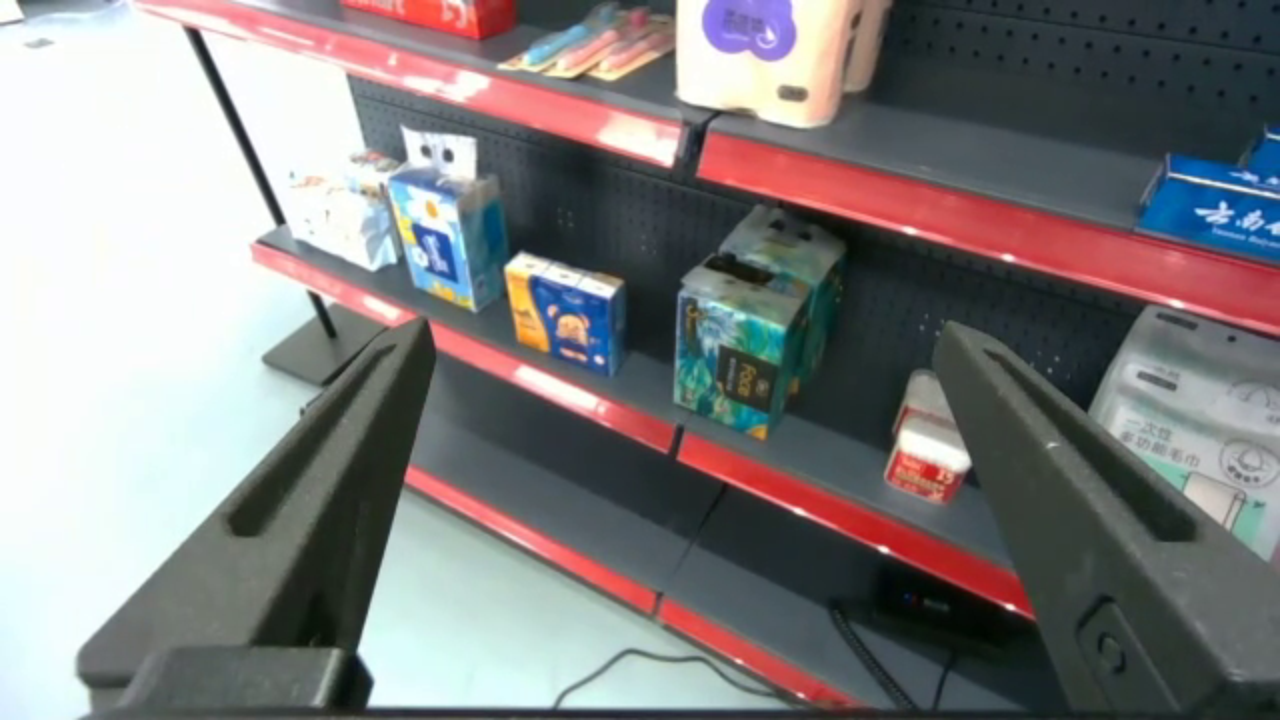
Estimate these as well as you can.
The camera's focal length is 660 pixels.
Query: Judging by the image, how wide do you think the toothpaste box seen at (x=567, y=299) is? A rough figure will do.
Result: 6 in
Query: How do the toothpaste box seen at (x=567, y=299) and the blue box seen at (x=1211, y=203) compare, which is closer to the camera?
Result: the blue box
